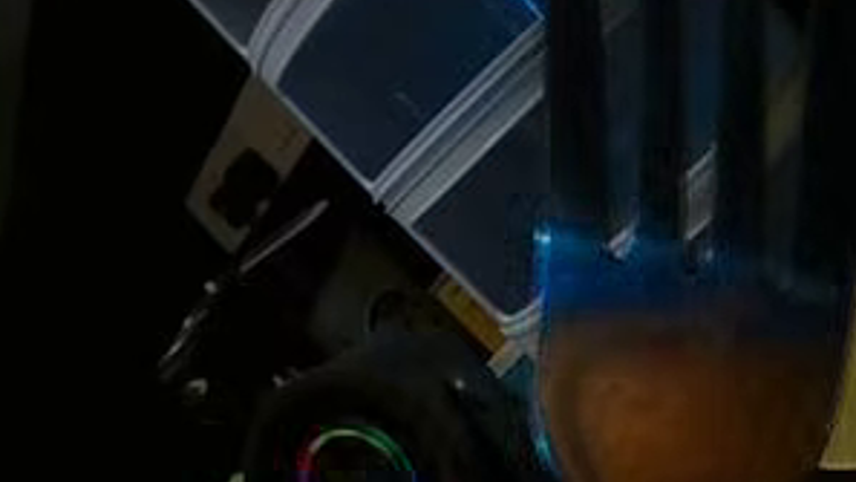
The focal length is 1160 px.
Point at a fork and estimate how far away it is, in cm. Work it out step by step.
Position in the image: (693, 359)
Edge pixels: (543, 314), (852, 322)
Span in the image = √((852 − 543)² + (322 − 314)²) = 309 px
Physical span ≈ 2.5 cm
Depth = focal length × physical span / span in the image = 1160 × 2.5 / 309 = 9.4 cm
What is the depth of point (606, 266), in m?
0.10
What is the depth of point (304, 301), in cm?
84.7
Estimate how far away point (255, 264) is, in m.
0.85
